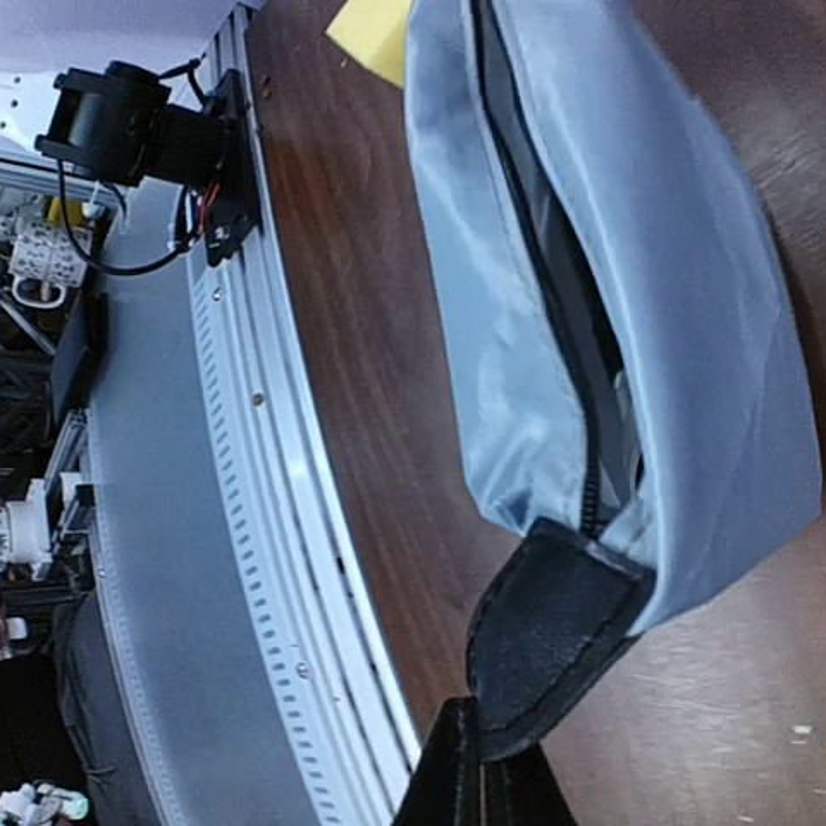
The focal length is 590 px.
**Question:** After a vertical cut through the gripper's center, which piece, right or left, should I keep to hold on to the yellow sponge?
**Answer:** left

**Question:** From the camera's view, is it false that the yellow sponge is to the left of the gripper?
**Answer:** no

